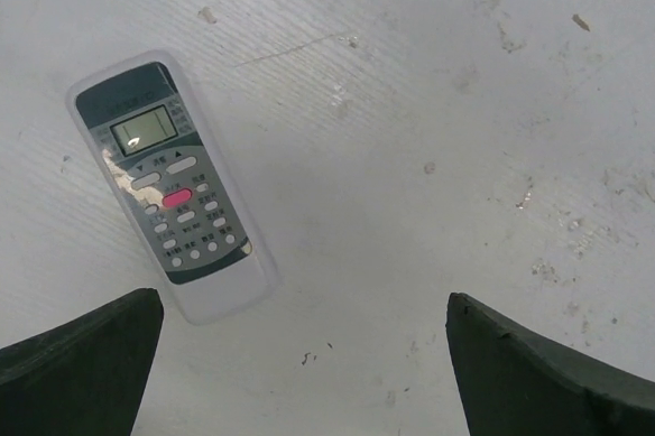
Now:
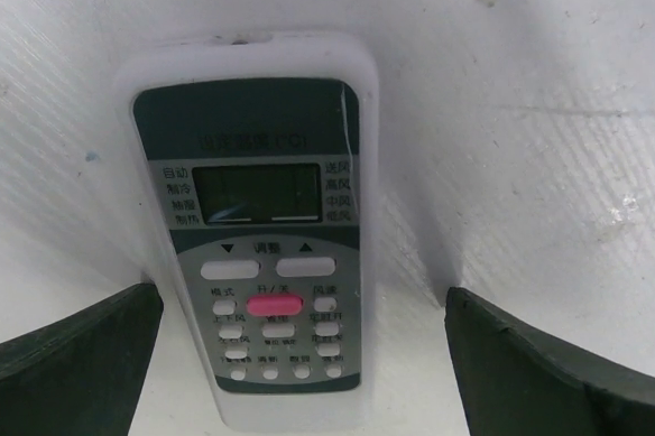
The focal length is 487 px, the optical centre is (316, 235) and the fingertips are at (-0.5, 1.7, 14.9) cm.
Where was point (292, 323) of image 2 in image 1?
[191, 209]
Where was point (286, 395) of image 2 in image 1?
[212, 273]
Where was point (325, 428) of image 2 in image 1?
[252, 301]
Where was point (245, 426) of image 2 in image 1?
[199, 316]
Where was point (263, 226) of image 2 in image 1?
[152, 148]
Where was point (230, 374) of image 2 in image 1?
[172, 264]
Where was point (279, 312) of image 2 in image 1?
[180, 201]
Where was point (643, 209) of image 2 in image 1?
[348, 90]
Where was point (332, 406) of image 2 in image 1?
[243, 274]
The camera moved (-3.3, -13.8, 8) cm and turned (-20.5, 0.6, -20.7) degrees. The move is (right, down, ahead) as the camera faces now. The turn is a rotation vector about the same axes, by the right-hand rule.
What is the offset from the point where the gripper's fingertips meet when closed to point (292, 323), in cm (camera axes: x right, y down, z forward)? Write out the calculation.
Same point in image 1: (191, 209)
Lens distortion: small
With the camera's turn undone = (191, 209) rotated by (20.5, -0.6, 20.7) degrees = (225, -24)
Parallax in y = -24 - 323 = -347 px
Pixels from centre = -24 - 235 = -259 px
Depth = (focal length * move down - pixels from centre * move ahead) / parallax = (487 * (-13.8) - (-259) * 8) / (-347) = (-6720.6 - (-2072)) / (-347) = -4648.6 / (-347) = 13.4 cm
Right of the camera = (x - centre x) * depth / focal length = (292 - 316) * 13.4 / 487 = -0.7 cm
Down from the camera = (y - centre y) * depth / focal length = (323 - 235) * 13.4 / 487 = 2.4 cm
From the fingertips = (right, down, depth) - fingertips = (-0.7, 2.4, 13.4) - (-0.5, 1.7, 14.9) = (-0.2, 0.7, -1.5) cm
Between the fingers? yes
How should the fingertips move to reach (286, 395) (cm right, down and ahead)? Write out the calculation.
Same point in image 1: (212, 273)
Lens distortion: small
With the camera's turn undone = (212, 273) rotated by (20.5, -0.6, 20.7) degrees = (227, 55)
Parallax in y = 55 - 395 = -340 px
Pixels from centre = 55 - 235 = -180 px
Depth = (focal length * move down - pixels from centre * move ahead) / parallax = (487 * (-13.8) - (-180) * 8) / (-340) = (-6720.6 - (-1440)) / (-340) = -5280.6 / (-340) = 15.5 cm
Right of the camera = (x - centre x) * depth / focal length = (286 - 316) * 15.5 / 487 = -1.0 cm
Down from the camera = (y - centre y) * depth / focal length = (395 - 235) * 15.5 / 487 = 5.1 cm
From the fingertips = (right, down, depth) - fingertips = (-1.0, 5.1, 15.5) - (-0.5, 1.7, 14.9) = (-0.5, 3.4, 0.6) cm
Between the fingers? no
